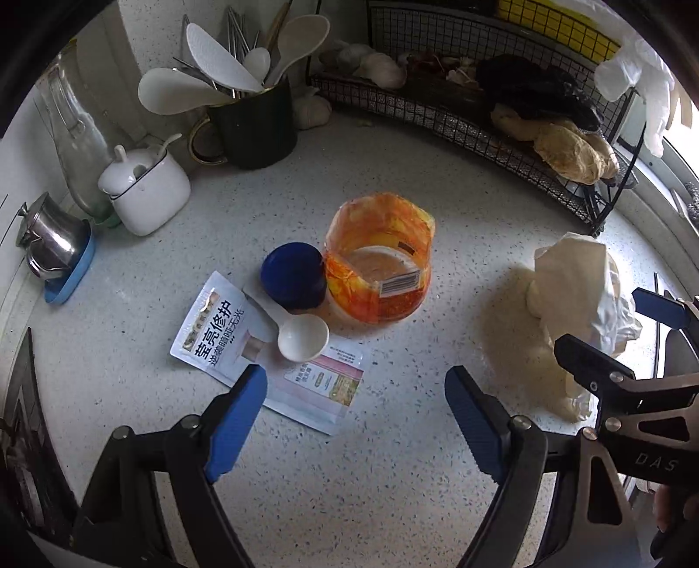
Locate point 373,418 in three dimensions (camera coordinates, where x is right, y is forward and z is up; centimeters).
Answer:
(1.1, 14.3, -7.2)

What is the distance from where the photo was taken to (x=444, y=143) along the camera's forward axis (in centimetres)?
26.0

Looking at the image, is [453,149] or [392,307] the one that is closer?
[392,307]

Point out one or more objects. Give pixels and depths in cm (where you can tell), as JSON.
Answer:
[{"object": "open orange jar", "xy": [380, 271]}, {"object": "speckled white counter", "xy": [358, 481], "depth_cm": 12.6}, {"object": "empty white sachet", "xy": [271, 363], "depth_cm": 16.0}, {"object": "black utensil mug", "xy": [254, 127], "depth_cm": 20.6}, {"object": "blue lid", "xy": [294, 275], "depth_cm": 16.5}, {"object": "small white scoop", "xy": [302, 337], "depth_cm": 16.5}]

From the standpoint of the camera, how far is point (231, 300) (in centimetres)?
17.8

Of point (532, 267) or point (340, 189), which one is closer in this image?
point (532, 267)

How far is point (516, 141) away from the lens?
0.611ft

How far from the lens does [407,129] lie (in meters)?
0.274

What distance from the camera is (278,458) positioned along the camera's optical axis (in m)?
0.132

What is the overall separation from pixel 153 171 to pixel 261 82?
0.434 ft

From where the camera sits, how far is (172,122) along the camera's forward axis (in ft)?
0.683

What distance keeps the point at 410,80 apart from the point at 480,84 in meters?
0.075

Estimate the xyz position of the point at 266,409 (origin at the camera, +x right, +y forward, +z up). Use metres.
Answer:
(-0.053, 0.146, -0.071)

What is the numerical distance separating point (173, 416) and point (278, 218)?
0.179 m

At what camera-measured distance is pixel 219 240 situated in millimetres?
208

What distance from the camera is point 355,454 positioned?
133 mm

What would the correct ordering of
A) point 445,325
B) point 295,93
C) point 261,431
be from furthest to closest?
point 295,93 → point 445,325 → point 261,431

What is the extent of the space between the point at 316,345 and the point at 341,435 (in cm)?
5.7
